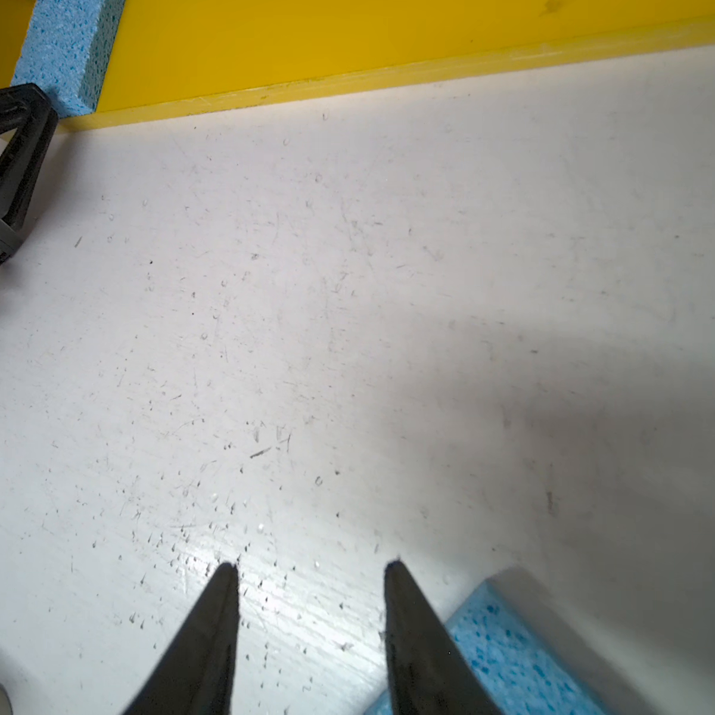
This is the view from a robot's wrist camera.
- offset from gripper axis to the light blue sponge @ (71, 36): Left by 0.16m; up by 0.14m
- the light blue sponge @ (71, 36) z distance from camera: 0.27m
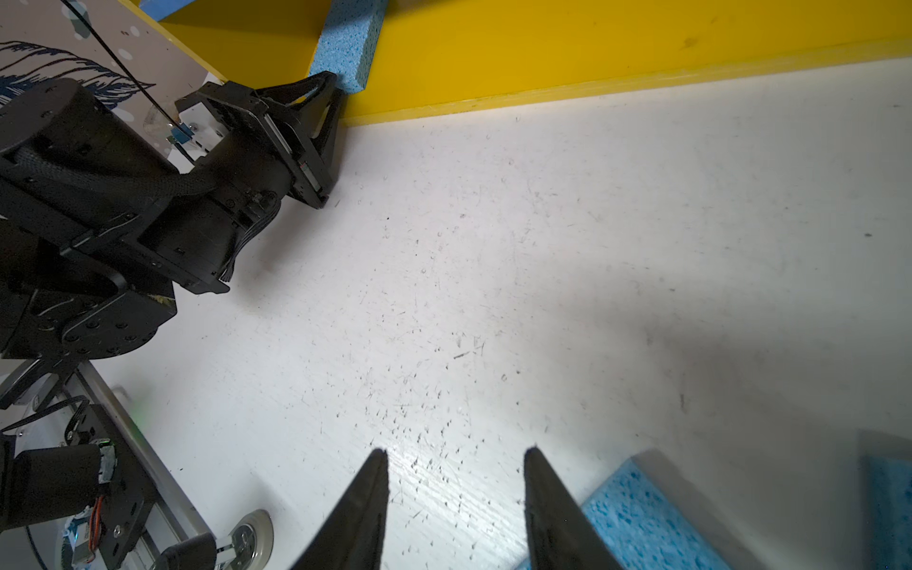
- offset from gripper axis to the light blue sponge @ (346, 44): Left by 0.10m; up by 0.14m
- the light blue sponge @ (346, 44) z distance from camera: 0.32m
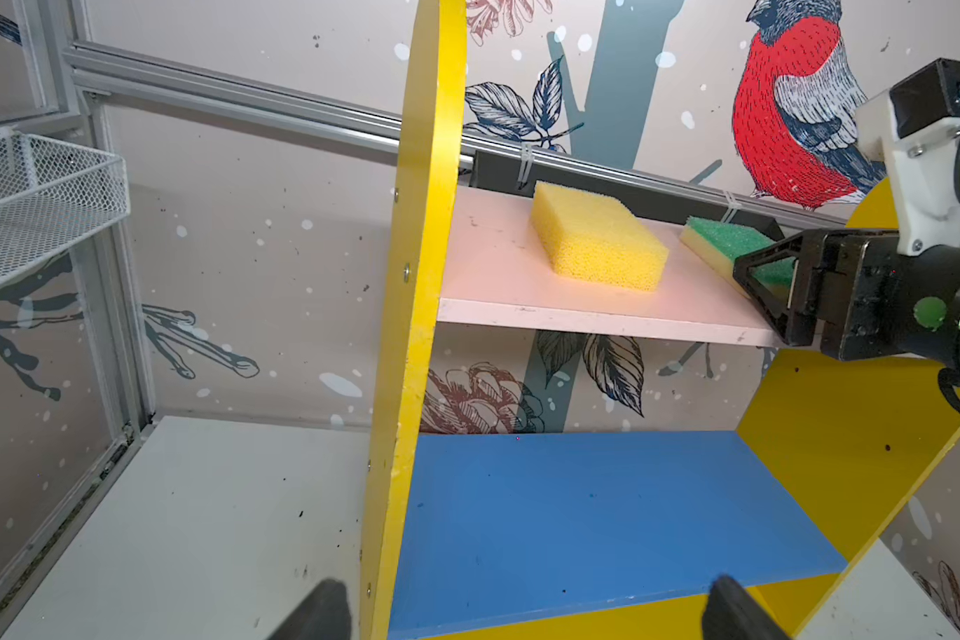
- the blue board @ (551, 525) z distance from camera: 0.47m
